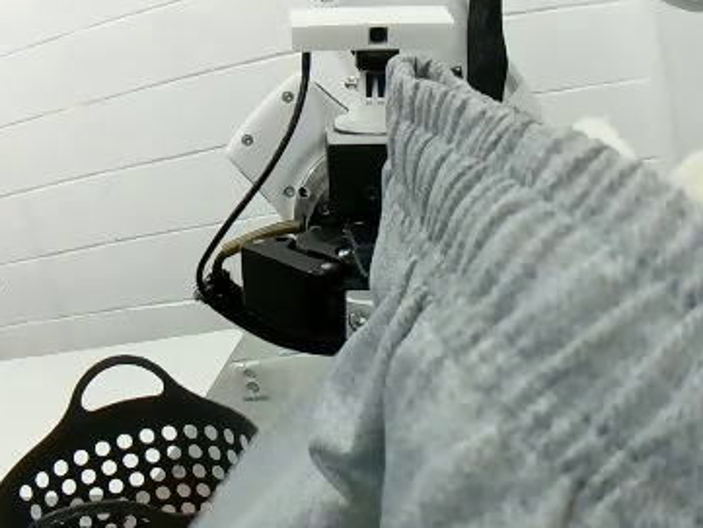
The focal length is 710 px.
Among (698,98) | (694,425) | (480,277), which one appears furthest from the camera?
(698,98)

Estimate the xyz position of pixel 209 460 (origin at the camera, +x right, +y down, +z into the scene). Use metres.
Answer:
(-0.131, 0.182, 0.626)

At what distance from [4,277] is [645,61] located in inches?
72.11

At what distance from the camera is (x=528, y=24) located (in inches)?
64.41

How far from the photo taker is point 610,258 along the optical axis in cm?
7.6

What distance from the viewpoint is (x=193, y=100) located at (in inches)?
66.76

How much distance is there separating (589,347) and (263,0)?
1.723 meters

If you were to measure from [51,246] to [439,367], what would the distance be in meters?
1.918

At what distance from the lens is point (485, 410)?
0.262ft

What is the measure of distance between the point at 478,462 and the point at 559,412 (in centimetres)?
1.1

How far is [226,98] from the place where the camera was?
1.688 meters

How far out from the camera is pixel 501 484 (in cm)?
7.5

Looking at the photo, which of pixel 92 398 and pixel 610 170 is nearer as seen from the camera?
pixel 610 170

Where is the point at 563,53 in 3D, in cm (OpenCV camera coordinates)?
(52.7, -52.1, 164.3)

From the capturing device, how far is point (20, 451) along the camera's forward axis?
1.036 metres

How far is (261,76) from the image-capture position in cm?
167.2

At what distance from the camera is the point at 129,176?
174.4 centimetres

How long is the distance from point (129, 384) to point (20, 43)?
1097 millimetres

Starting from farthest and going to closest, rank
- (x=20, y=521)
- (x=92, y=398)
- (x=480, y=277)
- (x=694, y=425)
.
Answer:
(x=92, y=398)
(x=20, y=521)
(x=480, y=277)
(x=694, y=425)

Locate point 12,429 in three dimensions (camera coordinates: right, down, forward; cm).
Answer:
(-59.7, 28.9, 112.2)

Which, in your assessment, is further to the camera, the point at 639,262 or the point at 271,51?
the point at 271,51

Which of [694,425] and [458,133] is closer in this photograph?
[694,425]
